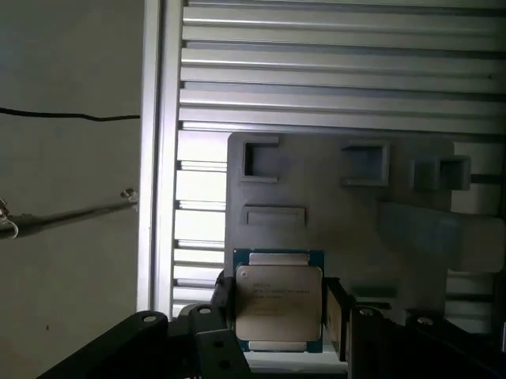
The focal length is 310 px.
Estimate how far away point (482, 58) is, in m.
0.297
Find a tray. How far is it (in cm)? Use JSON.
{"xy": [332, 204], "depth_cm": 30.1}
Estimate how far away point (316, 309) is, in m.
0.155
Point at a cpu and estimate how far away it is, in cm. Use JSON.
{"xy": [279, 304], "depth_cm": 15.5}
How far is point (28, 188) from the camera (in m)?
1.161
